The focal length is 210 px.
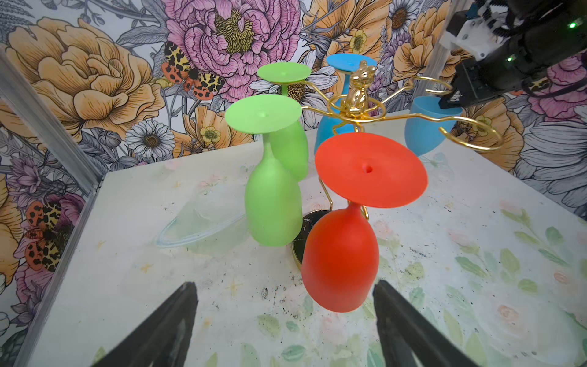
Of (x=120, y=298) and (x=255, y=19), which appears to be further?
(x=255, y=19)

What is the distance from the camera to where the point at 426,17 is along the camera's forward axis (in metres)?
0.67

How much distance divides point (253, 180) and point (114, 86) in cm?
52.0

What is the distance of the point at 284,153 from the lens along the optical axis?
33.4 cm

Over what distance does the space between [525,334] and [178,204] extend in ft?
2.31

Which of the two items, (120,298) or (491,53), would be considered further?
(120,298)

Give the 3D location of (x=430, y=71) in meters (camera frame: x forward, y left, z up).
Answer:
(0.788, -0.551, 0.377)

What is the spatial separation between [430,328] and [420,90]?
990 millimetres

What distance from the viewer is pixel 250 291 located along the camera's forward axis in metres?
0.38

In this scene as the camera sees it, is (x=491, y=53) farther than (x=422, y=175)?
Yes

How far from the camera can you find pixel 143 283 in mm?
392

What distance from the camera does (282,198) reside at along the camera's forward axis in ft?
0.79

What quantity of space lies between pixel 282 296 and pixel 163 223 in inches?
12.57

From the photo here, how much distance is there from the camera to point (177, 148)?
0.66m

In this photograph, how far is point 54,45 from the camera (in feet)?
1.44

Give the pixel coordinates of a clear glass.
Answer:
(203, 222)

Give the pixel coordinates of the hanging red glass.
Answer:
[339, 260]

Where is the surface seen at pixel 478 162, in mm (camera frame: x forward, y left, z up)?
(616, -575, 39)

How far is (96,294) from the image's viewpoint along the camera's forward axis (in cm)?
37.9
